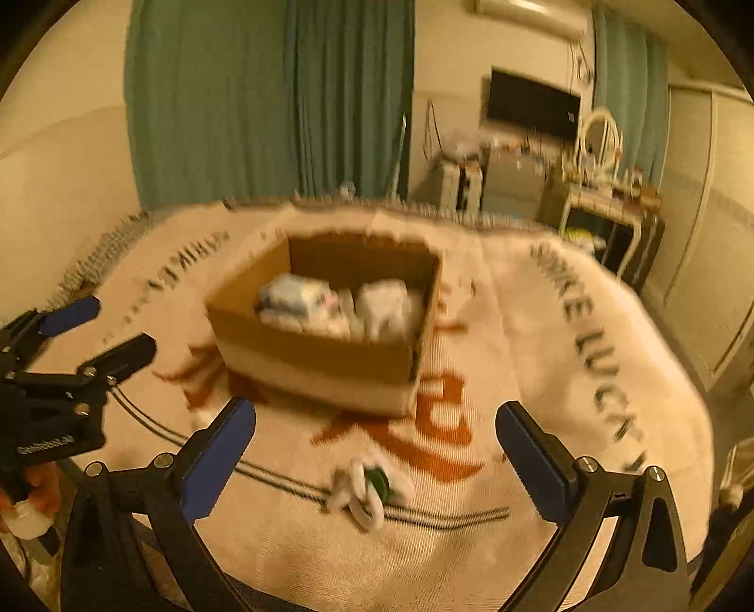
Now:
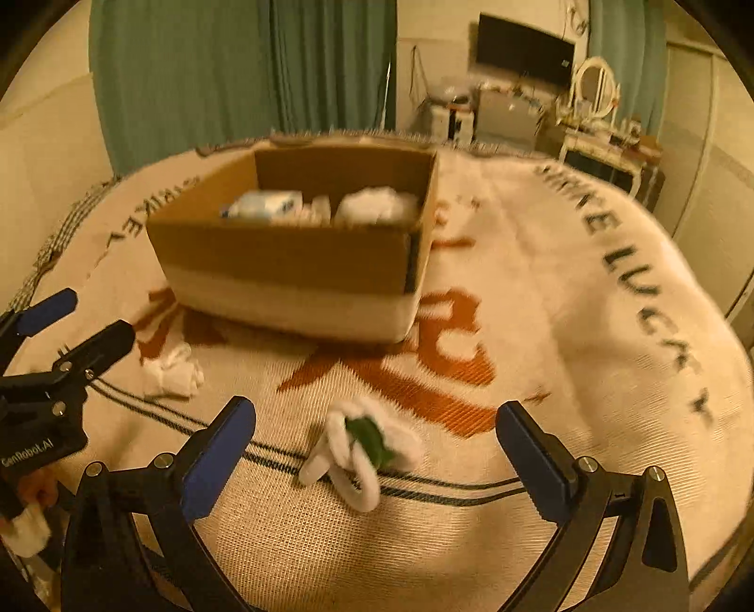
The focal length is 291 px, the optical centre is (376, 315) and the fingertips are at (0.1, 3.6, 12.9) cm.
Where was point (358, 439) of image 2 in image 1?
[371, 481]
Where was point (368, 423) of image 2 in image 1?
[378, 471]
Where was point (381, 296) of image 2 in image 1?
[392, 386]
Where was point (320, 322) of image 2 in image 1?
[345, 398]
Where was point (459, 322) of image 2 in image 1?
[448, 398]
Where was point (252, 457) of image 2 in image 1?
[290, 490]
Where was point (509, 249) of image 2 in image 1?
[496, 333]
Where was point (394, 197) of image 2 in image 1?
[405, 293]
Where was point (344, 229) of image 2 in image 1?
[363, 342]
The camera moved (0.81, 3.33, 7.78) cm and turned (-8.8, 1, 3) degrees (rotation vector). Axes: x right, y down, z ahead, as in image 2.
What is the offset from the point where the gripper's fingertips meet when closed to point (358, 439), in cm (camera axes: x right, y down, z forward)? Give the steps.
In image 1: (371, 481)
Lens distortion: too large to triangulate
Depth ≈ 14.2 cm
Right of the camera ≈ -0.9 cm
Down from the camera ≈ 6.5 cm
From the fingertips = (right, down, depth) - fingertips = (-0.9, 6.5, 14.2) - (0.1, 3.6, 12.9) = (-1.0, 2.9, 1.3) cm
Between the fingers? no
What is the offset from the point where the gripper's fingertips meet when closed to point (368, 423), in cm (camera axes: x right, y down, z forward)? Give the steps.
In image 1: (378, 471)
Lens distortion: too large to triangulate
Depth ≈ 14.8 cm
Right of the camera ≈ -0.4 cm
Down from the camera ≈ 5.8 cm
From the fingertips = (right, down, depth) - fingertips = (-0.4, 5.8, 14.8) - (0.1, 3.6, 12.9) = (-0.5, 2.2, 1.9) cm
Between the fingers? no
